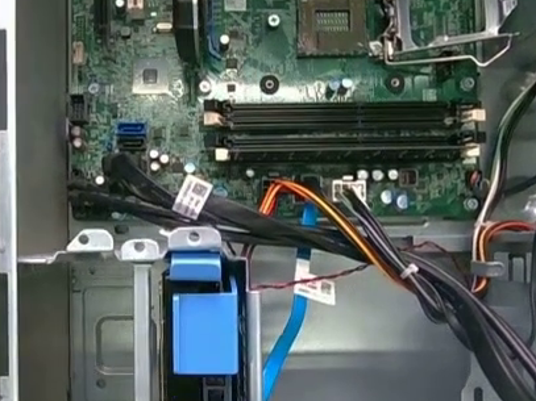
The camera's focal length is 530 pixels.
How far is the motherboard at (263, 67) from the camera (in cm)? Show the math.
Actual size ≈ 24.4 cm
Opposite edges: (71, 67), (477, 67)
Apparent size = 477 - 71 = 406 px
Distance = focal length * actual size / apparent size = 530 * 24.4 / 406 = 31.9 cm
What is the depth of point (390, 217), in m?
0.315
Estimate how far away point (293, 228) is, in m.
0.253
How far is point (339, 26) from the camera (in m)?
0.315
